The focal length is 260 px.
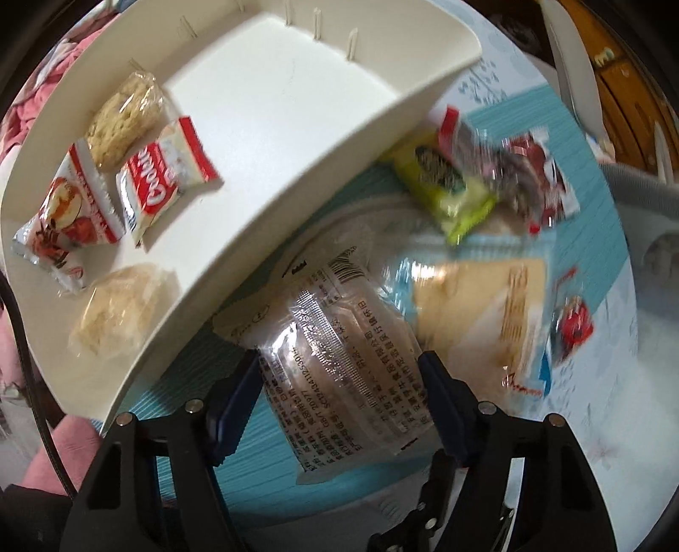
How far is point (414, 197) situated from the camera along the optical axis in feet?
0.508

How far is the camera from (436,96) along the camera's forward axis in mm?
92

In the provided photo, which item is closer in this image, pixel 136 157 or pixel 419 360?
pixel 419 360

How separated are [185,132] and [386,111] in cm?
15.3

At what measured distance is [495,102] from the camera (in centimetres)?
14.7

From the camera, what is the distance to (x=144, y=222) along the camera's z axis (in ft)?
0.461

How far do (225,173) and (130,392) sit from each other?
0.144 metres

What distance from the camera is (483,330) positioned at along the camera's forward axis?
0.134 metres

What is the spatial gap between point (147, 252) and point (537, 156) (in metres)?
0.298

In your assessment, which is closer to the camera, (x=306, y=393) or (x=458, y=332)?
(x=306, y=393)

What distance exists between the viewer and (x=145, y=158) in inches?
5.16

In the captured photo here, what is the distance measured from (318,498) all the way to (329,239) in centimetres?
22.7

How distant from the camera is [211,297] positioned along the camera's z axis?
0.349 feet

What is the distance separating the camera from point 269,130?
14.6 cm

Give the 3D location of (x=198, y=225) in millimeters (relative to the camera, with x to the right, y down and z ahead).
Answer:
(-93, -42, 153)

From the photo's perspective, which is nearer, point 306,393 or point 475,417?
point 475,417

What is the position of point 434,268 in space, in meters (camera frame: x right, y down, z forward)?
(0.054, -0.011, 0.140)

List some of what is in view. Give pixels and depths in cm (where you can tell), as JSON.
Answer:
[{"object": "tray", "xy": [382, 140]}, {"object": "red-and-white packet", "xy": [170, 178], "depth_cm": 13.4}, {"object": "clear printed bun packet", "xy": [340, 340]}]
